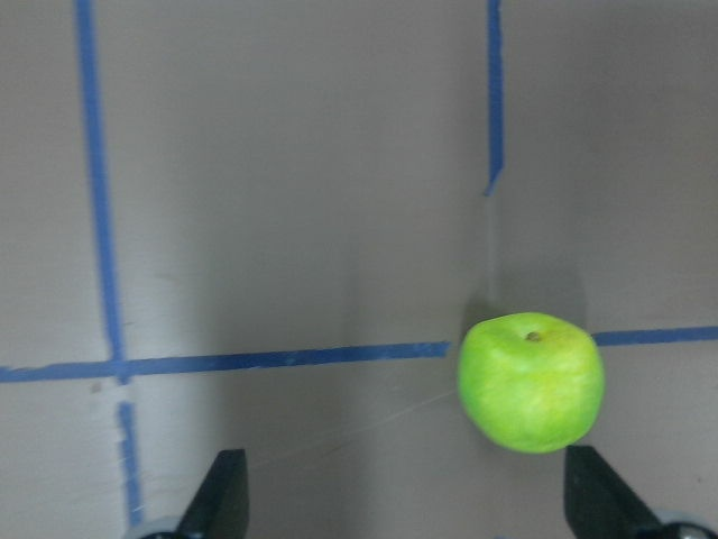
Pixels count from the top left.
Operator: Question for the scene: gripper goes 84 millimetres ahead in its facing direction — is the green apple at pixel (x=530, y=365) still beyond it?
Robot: yes
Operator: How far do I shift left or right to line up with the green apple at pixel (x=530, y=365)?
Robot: 3.0 inches right
